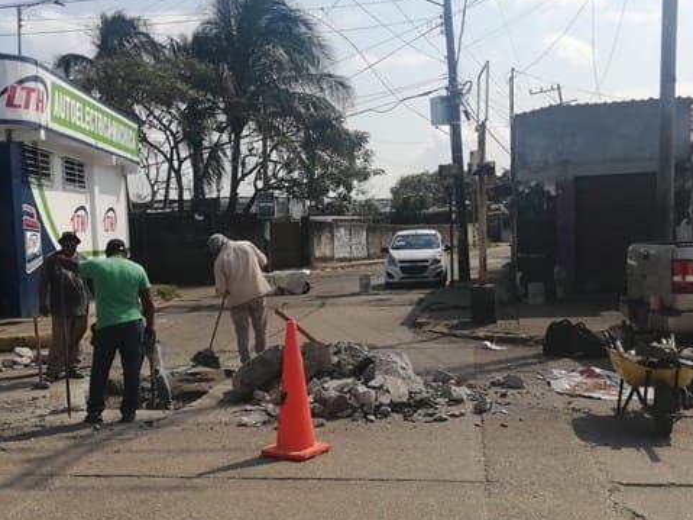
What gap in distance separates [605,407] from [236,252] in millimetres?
4216

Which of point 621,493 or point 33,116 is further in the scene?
point 33,116

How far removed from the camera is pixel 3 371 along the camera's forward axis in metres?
11.5

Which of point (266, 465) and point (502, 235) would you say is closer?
point (266, 465)

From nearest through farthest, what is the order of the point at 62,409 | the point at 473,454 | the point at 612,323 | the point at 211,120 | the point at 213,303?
the point at 473,454
the point at 62,409
the point at 612,323
the point at 213,303
the point at 211,120

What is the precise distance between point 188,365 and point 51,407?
2.33 m

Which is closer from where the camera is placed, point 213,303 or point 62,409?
point 62,409

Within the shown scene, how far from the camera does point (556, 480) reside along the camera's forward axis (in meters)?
6.07

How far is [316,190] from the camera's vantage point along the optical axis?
36.4m

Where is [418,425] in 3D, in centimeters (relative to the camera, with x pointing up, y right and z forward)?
(-138, 61, 775)

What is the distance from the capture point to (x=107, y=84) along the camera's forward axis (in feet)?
102

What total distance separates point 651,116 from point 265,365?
1165cm

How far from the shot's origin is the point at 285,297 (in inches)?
901

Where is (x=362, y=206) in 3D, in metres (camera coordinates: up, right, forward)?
(3.24, 0.95, 56.81)

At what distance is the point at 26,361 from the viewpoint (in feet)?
39.0

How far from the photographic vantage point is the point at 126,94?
30868 mm

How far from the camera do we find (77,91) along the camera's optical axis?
18.5 m

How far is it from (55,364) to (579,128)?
11.4m

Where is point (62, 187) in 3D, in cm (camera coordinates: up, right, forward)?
(144, -564, 1832)

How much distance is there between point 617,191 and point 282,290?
9210 millimetres

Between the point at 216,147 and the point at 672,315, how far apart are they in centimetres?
2698

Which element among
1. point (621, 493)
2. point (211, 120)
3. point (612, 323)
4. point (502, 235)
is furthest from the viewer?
point (502, 235)

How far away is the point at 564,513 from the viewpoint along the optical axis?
5368 millimetres
